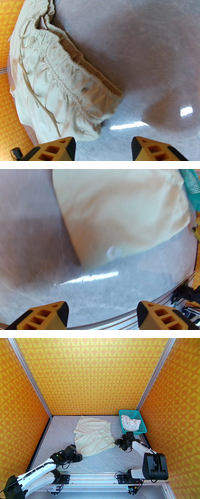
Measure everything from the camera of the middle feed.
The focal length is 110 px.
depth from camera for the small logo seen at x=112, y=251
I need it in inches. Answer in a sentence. Looking through the camera, the small logo seen at x=112, y=251 is about 6.2 in away.
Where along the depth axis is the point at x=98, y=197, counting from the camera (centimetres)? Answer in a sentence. The point at x=98, y=197 has a depth from the camera of 13.3 cm.
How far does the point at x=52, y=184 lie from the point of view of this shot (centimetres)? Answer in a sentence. The depth of the point at x=52, y=184 is 10.4 cm.
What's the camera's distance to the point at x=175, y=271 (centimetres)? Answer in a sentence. From the viewpoint of this photo, the point at x=175, y=271 is 26.4 cm away.
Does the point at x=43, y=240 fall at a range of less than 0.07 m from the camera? No.
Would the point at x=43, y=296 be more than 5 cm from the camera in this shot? Yes.
